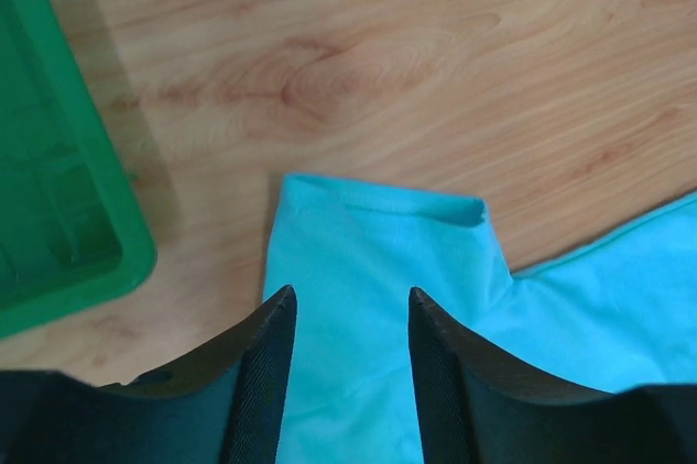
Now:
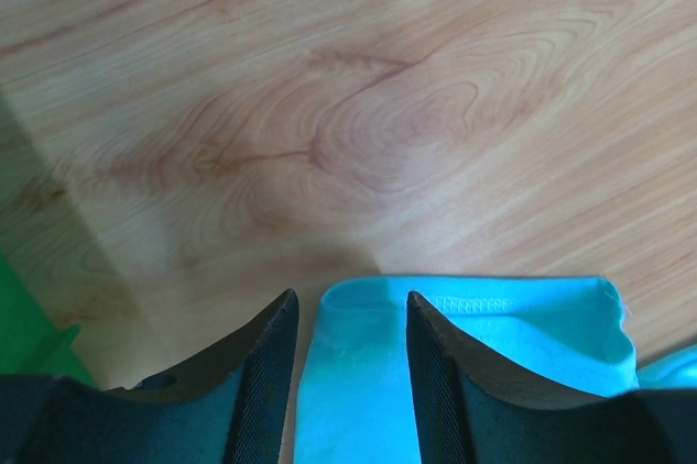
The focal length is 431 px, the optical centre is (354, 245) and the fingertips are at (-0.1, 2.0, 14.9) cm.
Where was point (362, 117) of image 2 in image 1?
[313, 77]
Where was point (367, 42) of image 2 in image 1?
[316, 37]
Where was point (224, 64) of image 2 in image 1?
[235, 41]
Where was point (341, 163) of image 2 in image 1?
[300, 103]
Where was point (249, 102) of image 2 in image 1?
[248, 63]
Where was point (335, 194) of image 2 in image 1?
[296, 121]
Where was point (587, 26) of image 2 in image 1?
[446, 38]
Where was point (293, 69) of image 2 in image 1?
[274, 48]
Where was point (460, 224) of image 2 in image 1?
[376, 149]
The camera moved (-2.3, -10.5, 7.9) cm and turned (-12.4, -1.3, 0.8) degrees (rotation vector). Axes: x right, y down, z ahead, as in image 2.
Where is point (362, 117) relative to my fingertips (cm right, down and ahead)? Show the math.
In image 1: (313, 77)
Lens distortion: small
Without the rotation = (313, 77) rotated by (12.4, 1.3, -0.8) degrees = (315, -41)
Shift in y = -41 - 117 = -158 px
Pixels from centre = -41 - 245 = -286 px
Depth = (focal length · move down - pixels from centre · move ahead) / shift = (431 · (-10.5) - (-286) · 7.9) / (-158) = (-4525.5 - (-2259.4)) / (-158) = -2266.1 / (-158) = 14.3 cm
Right of the camera = (x - centre x) · depth / focal length = (362 - 354) · 14.3 / 431 = 0.3 cm
Down from the camera = (y - centre y) · depth / focal length = (117 - 245) · 14.3 / 431 = -4.2 cm
Offset = (right, down, depth) - fingertips = (0.3, -4.2, 14.3) - (-0.1, 2.0, 14.9) = (0.4, -6.2, -0.6) cm
If I closed now, would that point be between the fingertips? no
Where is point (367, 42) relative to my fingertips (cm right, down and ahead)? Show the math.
In image 1: (316, 37)
Lens distortion: small
Without the rotation = (316, 37) rotated by (12.4, 1.3, -0.8) degrees = (317, -92)
Shift in y = -92 - 42 = -134 px
Pixels from centre = -92 - 245 = -337 px
Depth = (focal length · move down - pixels from centre · move ahead) / shift = (431 · (-10.5) - (-337) · 7.9) / (-134) = (-4525.5 - (-2662.3)) / (-134) = -1863.2 / (-134) = 13.9 cm
Right of the camera = (x - centre x) · depth / focal length = (367 - 354) · 13.9 / 431 = 0.4 cm
Down from the camera = (y - centre y) · depth / focal length = (42 - 245) · 13.9 / 431 = -6.5 cm
Offset = (right, down, depth) - fingertips = (0.4, -6.5, 13.9) - (-0.1, 2.0, 14.9) = (0.5, -8.5, -1.0) cm
If I closed now, would that point be between the fingertips? no
